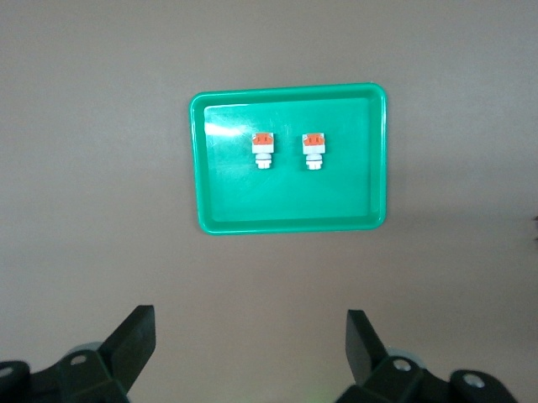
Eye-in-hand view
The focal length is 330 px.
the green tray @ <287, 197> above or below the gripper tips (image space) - above
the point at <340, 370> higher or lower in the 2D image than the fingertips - lower
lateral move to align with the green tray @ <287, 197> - 38 millimeters to the right
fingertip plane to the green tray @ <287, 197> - 445 millimeters
